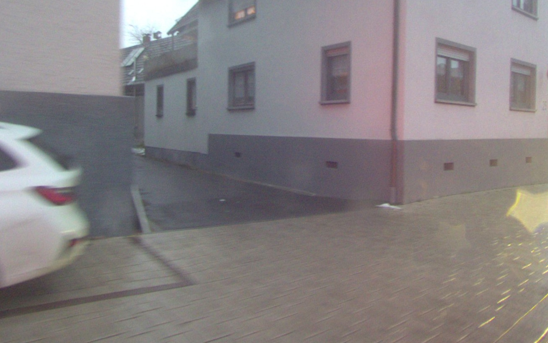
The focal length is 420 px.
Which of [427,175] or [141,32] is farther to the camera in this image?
[427,175]

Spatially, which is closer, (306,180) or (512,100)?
(306,180)

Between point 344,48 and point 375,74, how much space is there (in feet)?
4.06

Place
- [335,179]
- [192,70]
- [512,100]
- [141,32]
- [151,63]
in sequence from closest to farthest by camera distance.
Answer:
[141,32], [335,179], [512,100], [192,70], [151,63]

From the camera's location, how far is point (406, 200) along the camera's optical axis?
8.88 m

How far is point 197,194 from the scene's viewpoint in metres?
9.55

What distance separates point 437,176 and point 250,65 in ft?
21.9

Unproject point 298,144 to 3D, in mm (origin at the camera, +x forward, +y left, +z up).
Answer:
(11363, -662, 721)

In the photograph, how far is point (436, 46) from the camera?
9.37 meters

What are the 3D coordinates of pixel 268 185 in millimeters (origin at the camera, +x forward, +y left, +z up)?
(11674, 171, -381)

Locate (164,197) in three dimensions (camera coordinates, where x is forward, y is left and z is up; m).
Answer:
(9.30, 2.46, -0.56)

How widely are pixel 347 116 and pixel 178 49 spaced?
1001 centimetres

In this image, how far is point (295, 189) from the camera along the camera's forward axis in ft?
37.3

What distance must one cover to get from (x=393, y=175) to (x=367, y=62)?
257 cm

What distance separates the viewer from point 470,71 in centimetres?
1066

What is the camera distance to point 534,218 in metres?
7.91

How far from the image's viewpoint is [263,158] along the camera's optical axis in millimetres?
12638

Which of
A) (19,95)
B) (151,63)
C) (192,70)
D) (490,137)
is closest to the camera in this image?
(19,95)

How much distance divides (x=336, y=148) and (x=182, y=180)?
4512 millimetres

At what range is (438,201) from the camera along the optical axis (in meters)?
9.19

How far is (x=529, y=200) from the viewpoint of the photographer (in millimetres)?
9855

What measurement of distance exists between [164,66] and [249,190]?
34.6ft

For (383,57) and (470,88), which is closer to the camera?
(383,57)
